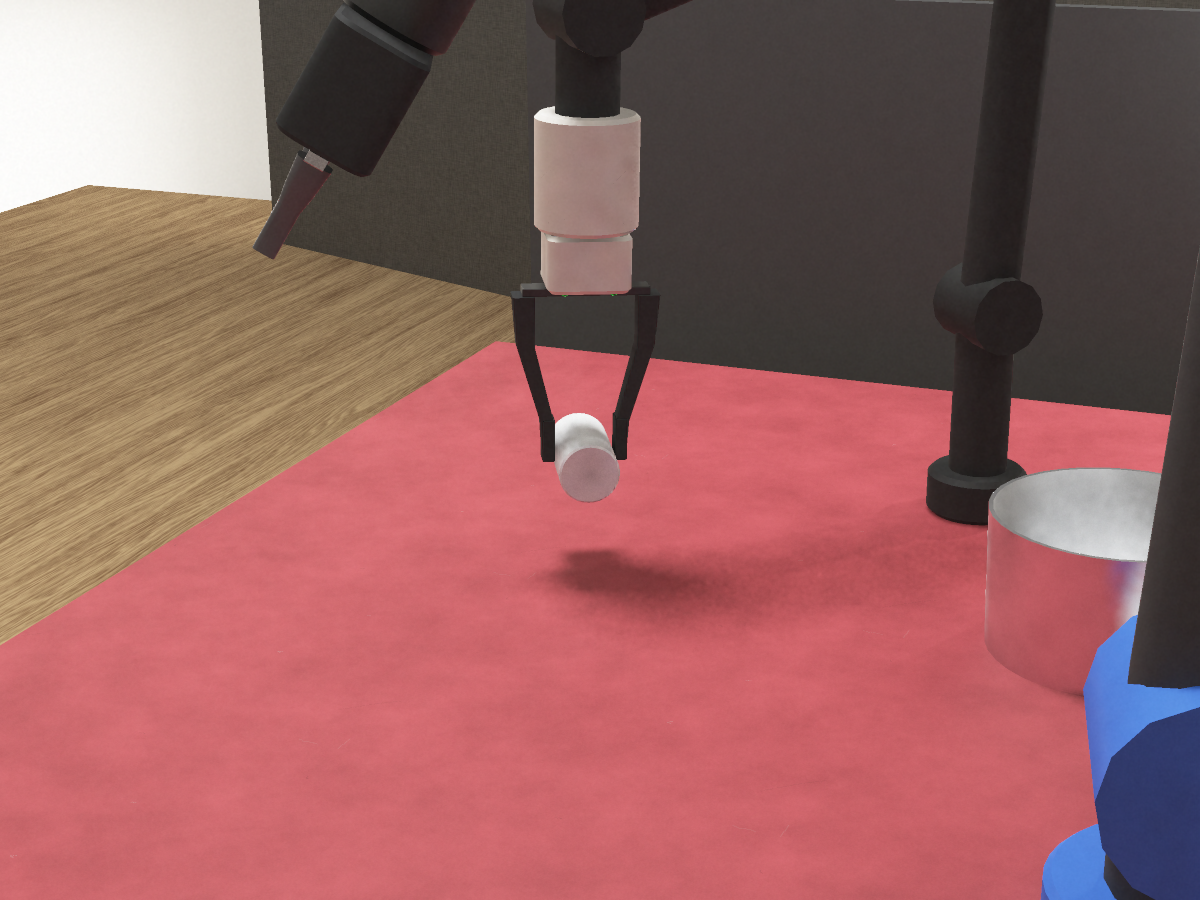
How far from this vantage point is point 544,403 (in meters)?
1.374

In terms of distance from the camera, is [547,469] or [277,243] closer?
[277,243]

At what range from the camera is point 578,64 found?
128.7 centimetres

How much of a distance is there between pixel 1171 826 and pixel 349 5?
526mm

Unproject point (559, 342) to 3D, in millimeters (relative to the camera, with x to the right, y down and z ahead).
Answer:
(-43, -115, 2089)

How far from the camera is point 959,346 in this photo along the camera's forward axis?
1476mm

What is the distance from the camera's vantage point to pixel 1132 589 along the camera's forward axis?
118.8 cm

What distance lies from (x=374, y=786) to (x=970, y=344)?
601 millimetres

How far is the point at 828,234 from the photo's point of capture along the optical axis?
1.936 m

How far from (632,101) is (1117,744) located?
1211mm

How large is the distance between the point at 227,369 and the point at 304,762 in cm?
390.3

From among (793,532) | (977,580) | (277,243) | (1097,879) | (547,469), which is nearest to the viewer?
(277,243)

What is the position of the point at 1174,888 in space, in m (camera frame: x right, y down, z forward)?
(0.263, 0.200, 0.891)

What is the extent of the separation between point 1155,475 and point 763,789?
397 mm

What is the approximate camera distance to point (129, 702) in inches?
48.19

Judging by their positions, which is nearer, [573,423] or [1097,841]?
[1097,841]

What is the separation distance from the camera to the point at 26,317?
5.438m

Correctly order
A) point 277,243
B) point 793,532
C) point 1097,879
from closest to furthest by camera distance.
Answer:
1. point 277,243
2. point 1097,879
3. point 793,532

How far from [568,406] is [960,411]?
1.384 ft

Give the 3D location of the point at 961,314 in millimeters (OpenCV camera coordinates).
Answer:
(270, -101, 1454)

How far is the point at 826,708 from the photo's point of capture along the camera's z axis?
120.9 cm

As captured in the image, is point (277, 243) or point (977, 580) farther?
point (977, 580)

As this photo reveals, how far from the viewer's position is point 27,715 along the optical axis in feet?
3.964
